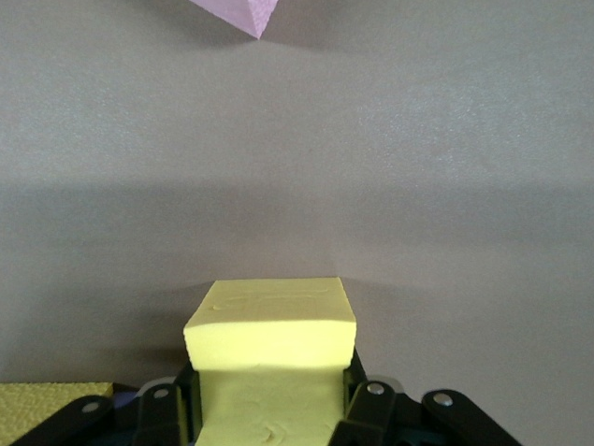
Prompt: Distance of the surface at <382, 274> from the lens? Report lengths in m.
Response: approx. 0.183 meters

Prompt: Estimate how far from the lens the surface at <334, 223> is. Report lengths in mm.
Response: approx. 179 millimeters

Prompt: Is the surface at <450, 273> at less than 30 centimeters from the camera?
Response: yes

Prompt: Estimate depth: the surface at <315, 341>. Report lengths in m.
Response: approx. 0.123 meters

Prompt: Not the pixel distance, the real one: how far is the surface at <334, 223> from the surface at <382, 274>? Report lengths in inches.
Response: approx. 1.4 inches

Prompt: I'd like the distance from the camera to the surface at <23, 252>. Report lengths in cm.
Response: approx. 17.9 centimeters

